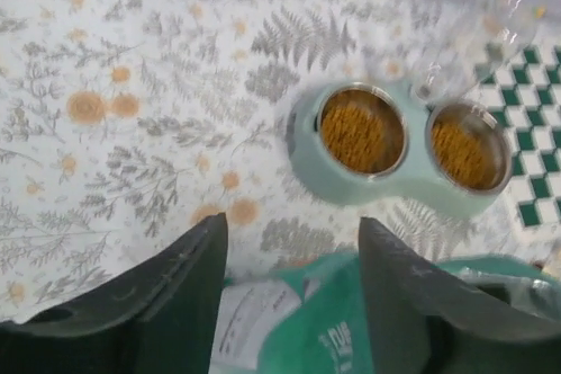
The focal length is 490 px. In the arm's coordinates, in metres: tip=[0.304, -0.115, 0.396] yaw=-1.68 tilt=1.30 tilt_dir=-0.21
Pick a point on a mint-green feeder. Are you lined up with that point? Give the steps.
Mint-green feeder: at (331, 177)
Going straight down, the gripper lands at: (164, 328)
Gap right in the picture ≈ 0.163 m
Gap up in the picture ≈ 0.167 m
Picture right, in the arm's axes = (cos(yaw), sin(yaw)) = (cos(-1.68), sin(-1.68)) = (-0.109, -0.994)
Picture up, in the arm's axes = (-sin(yaw), cos(yaw)) = (0.994, -0.109)
Move = gap right · picture right + gap up · picture up = 0.163 · (-0.109, -0.994) + 0.167 · (0.994, -0.109) = (0.148, -0.180) m
Goal = tip + move = (0.304, -0.115) + (0.148, -0.180) = (0.452, -0.295) m
Distance to move = √(0.148² + (-0.180)²) = 0.233 m
Lined up (within 0.02 m)? 0.233 ≥ 0.02, so no
